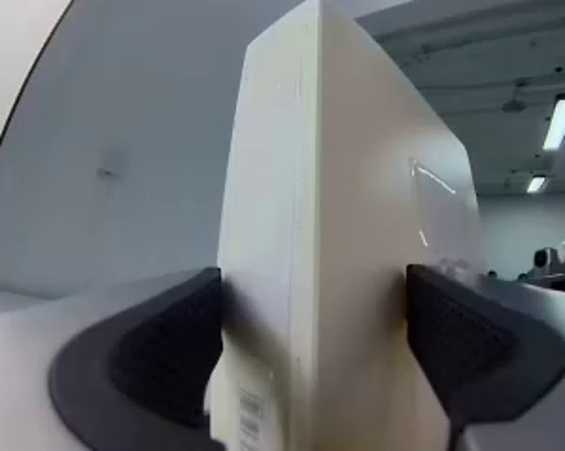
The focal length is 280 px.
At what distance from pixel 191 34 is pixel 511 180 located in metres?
5.39

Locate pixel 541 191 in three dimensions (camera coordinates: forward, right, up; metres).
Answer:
(4.143, 4.831, 0.309)

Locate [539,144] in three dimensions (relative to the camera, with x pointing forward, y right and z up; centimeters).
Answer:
(270.8, 329.8, 82.9)

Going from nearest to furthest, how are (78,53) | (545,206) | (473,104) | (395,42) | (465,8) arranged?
(78,53) < (465,8) < (395,42) < (473,104) < (545,206)

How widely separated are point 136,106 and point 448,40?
2020 mm

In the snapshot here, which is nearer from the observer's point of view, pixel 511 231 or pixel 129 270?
pixel 129 270

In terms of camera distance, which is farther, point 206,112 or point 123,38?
point 206,112

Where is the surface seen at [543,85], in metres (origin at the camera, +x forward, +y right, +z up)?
(1.646, 2.264, 1.063)

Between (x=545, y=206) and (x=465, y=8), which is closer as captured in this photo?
(x=465, y=8)

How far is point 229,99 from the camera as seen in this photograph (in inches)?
50.76

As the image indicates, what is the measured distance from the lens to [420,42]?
161.6cm

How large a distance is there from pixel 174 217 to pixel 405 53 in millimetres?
1984

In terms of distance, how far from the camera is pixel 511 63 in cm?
152.9

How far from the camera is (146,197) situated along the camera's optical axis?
1079 mm

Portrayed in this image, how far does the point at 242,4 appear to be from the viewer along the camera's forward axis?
1.23 metres

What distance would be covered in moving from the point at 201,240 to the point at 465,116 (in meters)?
2.86

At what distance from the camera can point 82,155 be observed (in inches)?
34.80

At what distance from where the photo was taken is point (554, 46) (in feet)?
3.92

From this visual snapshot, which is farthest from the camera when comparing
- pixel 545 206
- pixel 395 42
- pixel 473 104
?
pixel 545 206

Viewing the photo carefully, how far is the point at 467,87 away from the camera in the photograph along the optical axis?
79.05 inches

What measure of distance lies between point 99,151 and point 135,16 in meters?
0.55

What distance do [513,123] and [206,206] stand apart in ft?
10.63

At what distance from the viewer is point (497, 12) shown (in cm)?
112.2
